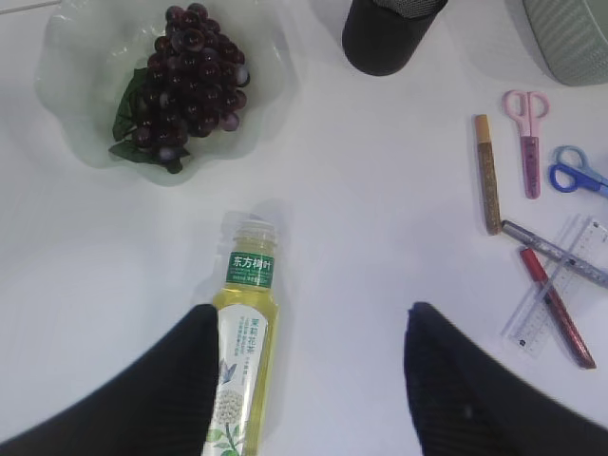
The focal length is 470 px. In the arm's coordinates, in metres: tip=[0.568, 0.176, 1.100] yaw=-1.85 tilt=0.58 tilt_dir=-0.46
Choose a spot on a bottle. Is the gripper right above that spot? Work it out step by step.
Bottle: pixel (244, 342)
Spot straight below the gripper: (269, 315)
Offset right in the picture ≈ -0.020 m
Offset up in the picture ≈ -0.021 m
Picture right, in the arm's axes = (cos(yaw), sin(yaw)) = (cos(-1.85), sin(-1.85)) = (-0.276, -0.961)
Picture up, in the arm's axes = (-sin(yaw), cos(yaw)) = (0.961, -0.276)
Move = offset right × picture right + offset up × picture up = -0.020 × (-0.276, -0.961) + (-0.021) × (0.961, -0.276) = (-0.015, 0.025) m
Target = tip + move = (0.568, 0.176) + (-0.015, 0.025) = (0.553, 0.201) m
Length of the move = √((-0.015)² + 0.025²) = 0.029 m
Lined up (within 0.02 m)? 0.029 ≥ 0.02, so no
